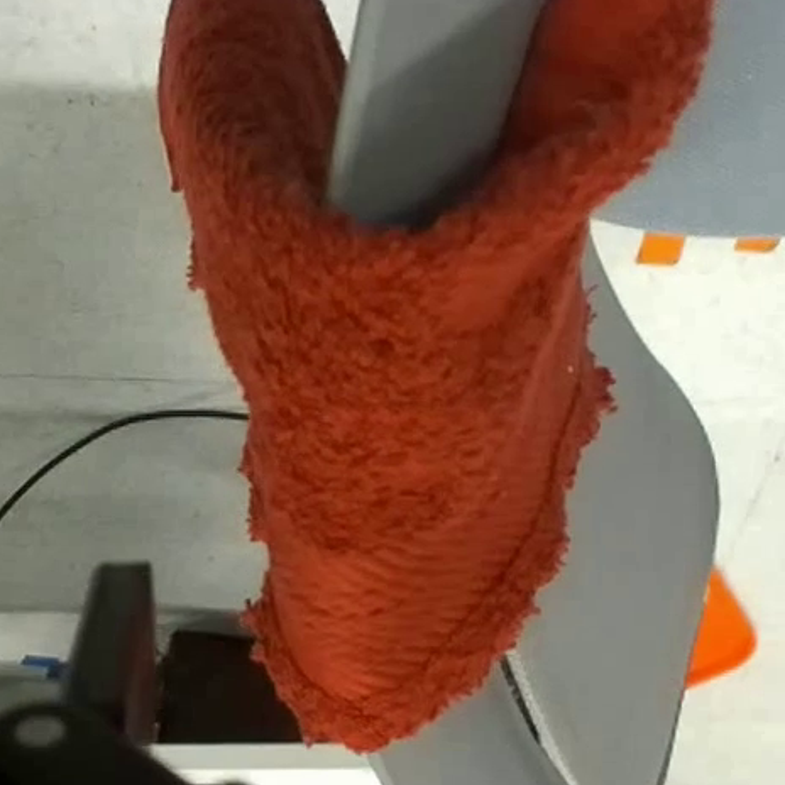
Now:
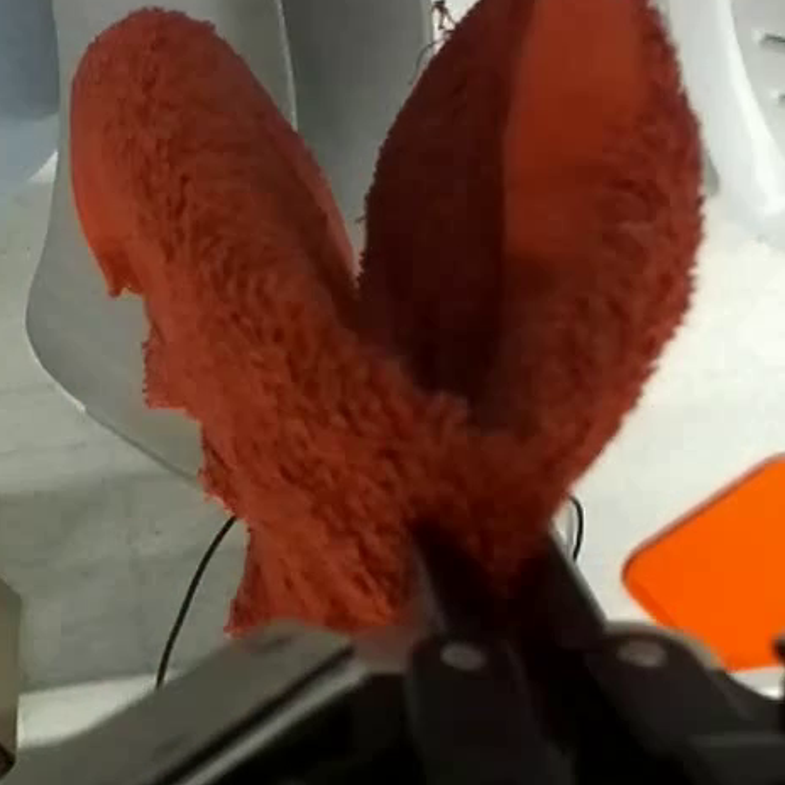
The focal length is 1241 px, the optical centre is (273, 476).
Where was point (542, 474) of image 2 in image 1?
moved
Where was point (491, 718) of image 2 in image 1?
on the gripper
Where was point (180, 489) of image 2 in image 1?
out of view
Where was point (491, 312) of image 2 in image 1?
moved
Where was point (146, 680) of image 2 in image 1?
out of view
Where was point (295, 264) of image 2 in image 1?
moved
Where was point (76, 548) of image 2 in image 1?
out of view
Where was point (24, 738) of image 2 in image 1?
out of view
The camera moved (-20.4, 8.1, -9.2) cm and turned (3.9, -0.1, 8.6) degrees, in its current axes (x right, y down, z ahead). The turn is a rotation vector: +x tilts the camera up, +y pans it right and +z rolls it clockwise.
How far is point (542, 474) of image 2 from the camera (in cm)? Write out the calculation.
Same point in image 1: it moved, so can't triangulate
Estimated depth ≈ 15.8 cm
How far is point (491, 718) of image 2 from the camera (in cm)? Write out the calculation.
Same point in image 1: it moves with the camera, so can't triangulate
Estimated depth ≈ 10.9 cm
